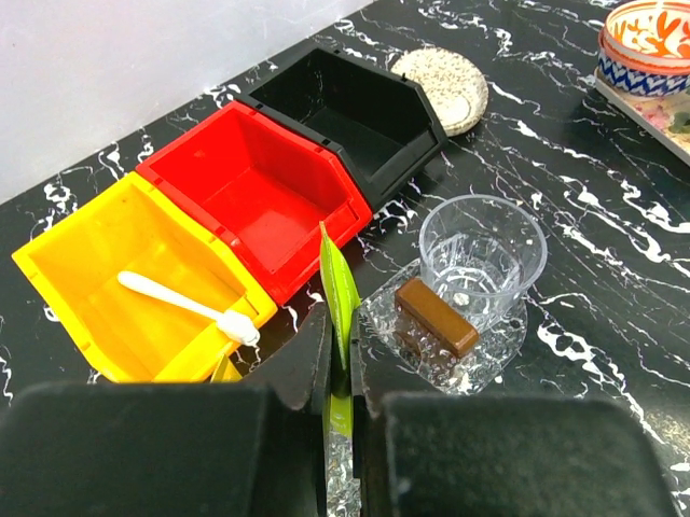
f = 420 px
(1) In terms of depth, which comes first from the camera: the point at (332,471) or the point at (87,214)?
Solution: The point at (332,471), by the look of it.
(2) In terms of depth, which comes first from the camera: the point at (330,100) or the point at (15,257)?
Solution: The point at (15,257), by the look of it.
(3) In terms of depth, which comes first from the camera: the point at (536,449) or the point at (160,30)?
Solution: The point at (536,449), by the look of it.
